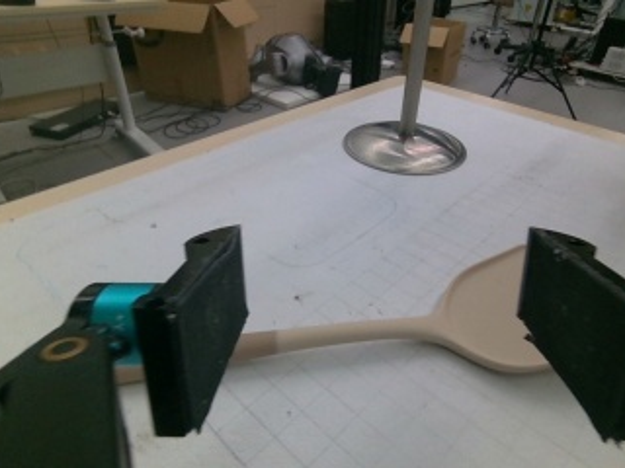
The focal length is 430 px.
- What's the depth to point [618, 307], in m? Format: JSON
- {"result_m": 0.07}
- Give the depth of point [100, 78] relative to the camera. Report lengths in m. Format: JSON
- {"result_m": 1.81}
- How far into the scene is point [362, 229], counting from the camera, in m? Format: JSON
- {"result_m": 0.37}
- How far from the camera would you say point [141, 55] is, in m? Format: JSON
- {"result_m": 2.29}
